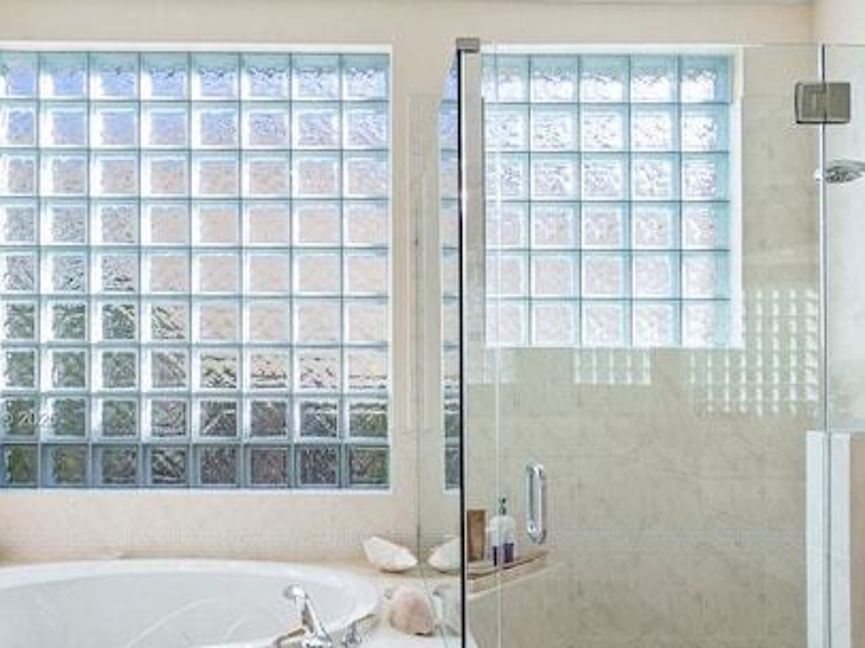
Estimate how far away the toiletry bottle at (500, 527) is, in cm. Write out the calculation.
Edges: (502, 496), (502, 568)
Actual size ≈ 16.3 cm
Apparent size = 568 - 496 = 72 px
Focal length ≈ 760 px
Depth = focal length × actual size / apparent size = 760 × 16.3 / 72 = 172.1 cm
